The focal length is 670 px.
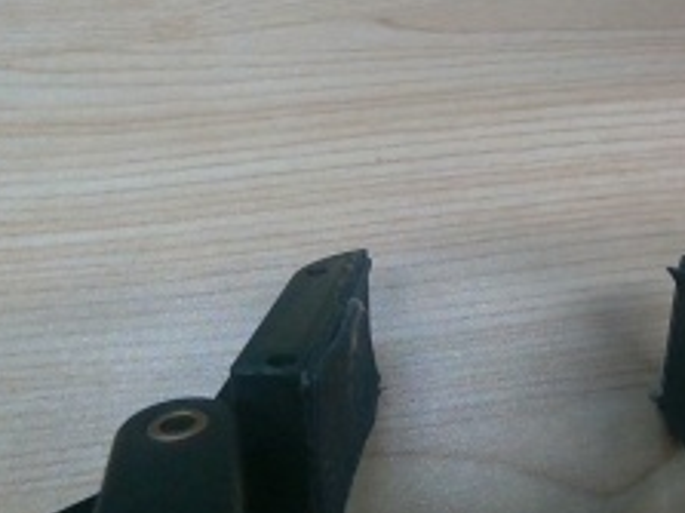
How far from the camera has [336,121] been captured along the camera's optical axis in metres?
0.141

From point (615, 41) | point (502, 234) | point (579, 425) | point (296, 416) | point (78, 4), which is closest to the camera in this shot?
point (296, 416)

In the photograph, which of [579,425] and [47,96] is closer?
[579,425]

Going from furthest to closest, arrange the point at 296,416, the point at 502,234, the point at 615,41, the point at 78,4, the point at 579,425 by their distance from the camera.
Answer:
the point at 78,4
the point at 615,41
the point at 502,234
the point at 579,425
the point at 296,416

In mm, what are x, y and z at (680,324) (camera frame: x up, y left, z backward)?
(-9, -43, -79)

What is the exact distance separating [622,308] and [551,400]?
0.022 m

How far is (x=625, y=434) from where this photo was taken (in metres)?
0.098

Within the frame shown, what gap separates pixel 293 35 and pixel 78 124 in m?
0.049

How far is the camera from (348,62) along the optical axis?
0.150 meters

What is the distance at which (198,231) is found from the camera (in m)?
0.130

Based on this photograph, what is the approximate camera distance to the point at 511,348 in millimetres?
109

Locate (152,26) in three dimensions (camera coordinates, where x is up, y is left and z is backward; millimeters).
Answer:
(52, 42, -163)

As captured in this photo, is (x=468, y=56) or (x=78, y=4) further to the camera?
(x=78, y=4)

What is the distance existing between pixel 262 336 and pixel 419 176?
0.063 meters

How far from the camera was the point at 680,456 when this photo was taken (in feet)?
0.312

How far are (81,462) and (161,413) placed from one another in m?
0.045

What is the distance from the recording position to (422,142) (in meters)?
0.135

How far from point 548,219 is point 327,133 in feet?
0.159

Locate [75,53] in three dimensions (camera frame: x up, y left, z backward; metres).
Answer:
(0.044, 0.057, -0.161)

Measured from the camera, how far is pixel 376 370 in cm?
10.7

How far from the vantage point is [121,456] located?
0.066m

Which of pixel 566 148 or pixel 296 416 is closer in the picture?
pixel 296 416

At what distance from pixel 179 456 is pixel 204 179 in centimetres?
8.0
